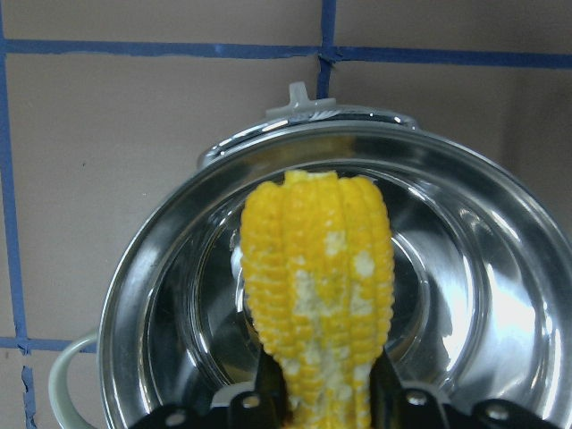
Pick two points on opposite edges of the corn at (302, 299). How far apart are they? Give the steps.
True span ≈ 4.7 cm
Endpoints: (247, 299), (392, 299)
Span in the image = 392 − 247 = 145 px
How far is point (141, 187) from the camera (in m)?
0.32
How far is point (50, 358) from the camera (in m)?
0.35
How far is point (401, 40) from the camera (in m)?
0.30
